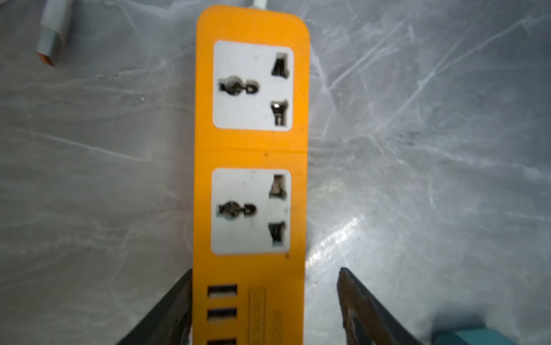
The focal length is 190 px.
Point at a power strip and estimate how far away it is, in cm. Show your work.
Pixel: (253, 44)
Edges: (194, 174), (307, 177)
Apparent size = √((307 − 194)² + (177 − 174)²) = 113 px
Physical size ≈ 4.8 cm
Depth = focal length × physical size ÷ apparent size = 190 × 4.8 ÷ 113 = 8.1 cm
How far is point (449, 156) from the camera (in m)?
0.129
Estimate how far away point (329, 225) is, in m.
0.120
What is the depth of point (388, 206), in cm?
12.4
